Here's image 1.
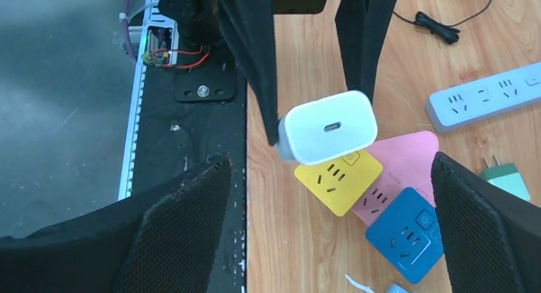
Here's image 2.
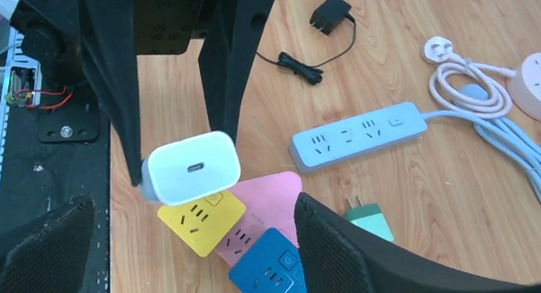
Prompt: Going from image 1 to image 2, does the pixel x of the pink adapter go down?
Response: yes

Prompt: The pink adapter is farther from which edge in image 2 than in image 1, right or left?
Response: right

